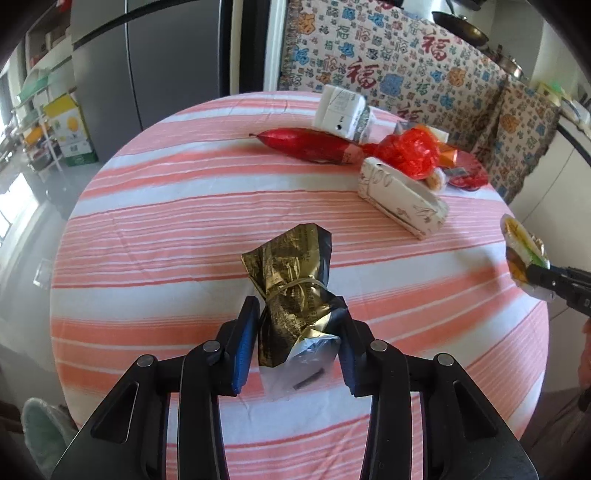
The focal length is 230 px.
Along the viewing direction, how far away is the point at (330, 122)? 17.3cm.
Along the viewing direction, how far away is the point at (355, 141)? 20.7cm.
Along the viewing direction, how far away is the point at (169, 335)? 10.8cm.
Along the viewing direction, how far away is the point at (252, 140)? 23.7cm.
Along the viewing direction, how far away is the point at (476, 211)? 22.8cm.
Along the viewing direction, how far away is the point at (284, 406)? 9.5cm.
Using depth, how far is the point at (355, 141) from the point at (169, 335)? 22.8cm.
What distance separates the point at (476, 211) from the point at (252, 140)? 30.1cm.
